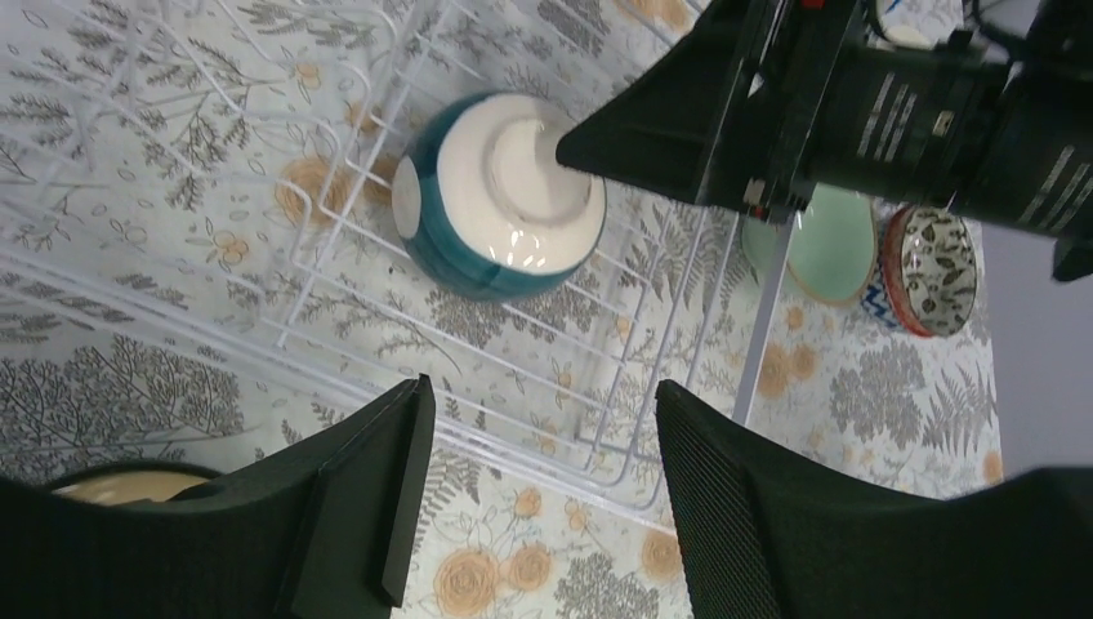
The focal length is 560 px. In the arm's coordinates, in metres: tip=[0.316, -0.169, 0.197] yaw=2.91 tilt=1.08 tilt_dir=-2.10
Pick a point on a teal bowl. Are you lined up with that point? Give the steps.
Teal bowl: at (499, 213)
Where the gripper would land if lowered straight down: (385, 385)
Error right in the image: about 0.029 m
Error up in the image: about 0.080 m
Image right, in the arm's axes = (cos(yaw), sin(yaw)) = (cos(2.91), sin(2.91)) = (-0.973, 0.230)
Image up, in the arm's axes = (-sin(yaw), cos(yaw)) = (-0.230, -0.973)
Move = error right * image right + error up * image up = 0.029 * (-0.973, 0.230) + 0.080 * (-0.230, -0.973) = (-0.047, -0.071) m
Goal = tip + move = (0.316, -0.169) + (-0.047, -0.071) = (0.269, -0.240) m
Distance to move = sqrt((-0.047)^2 + (-0.071)^2) = 0.085 m
Lined up (within 0.02 m)? 0.085 >= 0.02, so no
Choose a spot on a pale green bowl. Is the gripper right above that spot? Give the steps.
Pale green bowl: at (833, 244)
Where the gripper would land if lowered straight down: (385, 385)
Error right in the image: about 0.342 m
Error up in the image: about 0.114 m
Image right, in the arm's axes = (cos(yaw), sin(yaw)) = (cos(2.91), sin(2.91)) = (-0.973, 0.230)
Image up, in the arm's axes = (-sin(yaw), cos(yaw)) = (-0.230, -0.973)
Move = error right * image right + error up * image up = 0.342 * (-0.973, 0.230) + 0.114 * (-0.230, -0.973) = (-0.359, -0.032) m
Goal = tip + move = (0.316, -0.169) + (-0.359, -0.032) = (-0.043, -0.201) m
Distance to move = sqrt((-0.359)^2 + (-0.032)^2) = 0.360 m
Lined up (within 0.02 m)? 0.360 >= 0.02, so no
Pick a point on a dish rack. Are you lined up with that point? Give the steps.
Dish rack: at (210, 119)
Where the gripper would land if lowered straight down: (385, 385)
Error right in the image: about -0.094 m
Error up in the image: about 0.135 m
Image right, in the arm's axes = (cos(yaw), sin(yaw)) = (cos(2.91), sin(2.91)) = (-0.973, 0.230)
Image up, in the arm's axes = (-sin(yaw), cos(yaw)) = (-0.230, -0.973)
Move = error right * image right + error up * image up = -0.094 * (-0.973, 0.230) + 0.135 * (-0.230, -0.973) = (0.060, -0.153) m
Goal = tip + move = (0.316, -0.169) + (0.060, -0.153) = (0.376, -0.322) m
Distance to move = sqrt(0.060^2 + (-0.153)^2) = 0.164 m
Lined up (within 0.02 m)? 0.164 >= 0.02, so no
